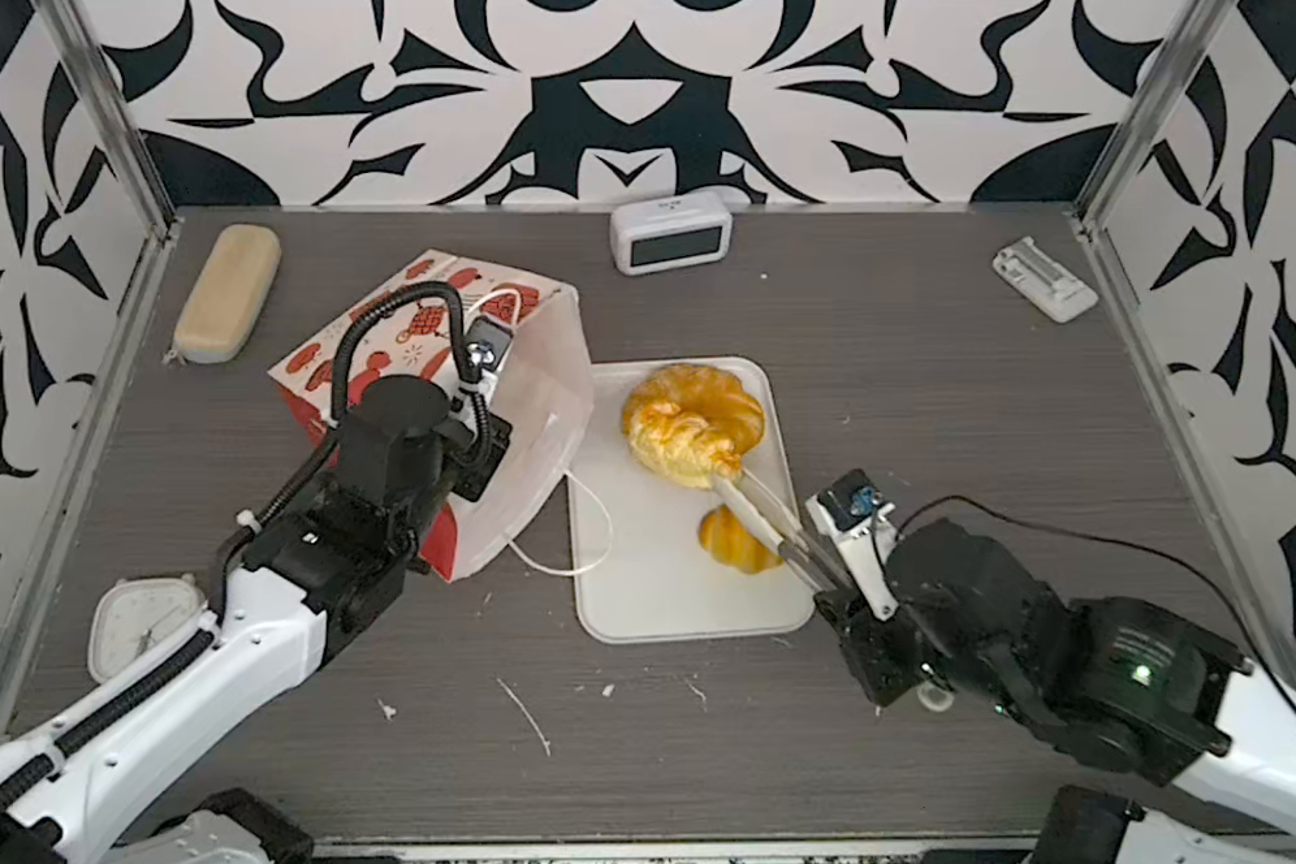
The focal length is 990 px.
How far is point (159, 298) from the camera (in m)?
1.189
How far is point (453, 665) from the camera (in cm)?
87.5
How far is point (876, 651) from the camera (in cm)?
65.1
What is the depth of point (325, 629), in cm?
56.8
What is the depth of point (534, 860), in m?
0.781
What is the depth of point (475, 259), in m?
0.985
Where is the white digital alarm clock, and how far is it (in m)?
(649, 234), 1.124 m
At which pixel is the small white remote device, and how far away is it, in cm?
(1040, 280), 114.9 cm
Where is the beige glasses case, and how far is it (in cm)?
(236, 266), 112.3 cm
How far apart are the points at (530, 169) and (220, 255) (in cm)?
38.1
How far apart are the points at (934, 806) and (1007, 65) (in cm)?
78.3
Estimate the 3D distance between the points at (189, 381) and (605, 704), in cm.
56.7
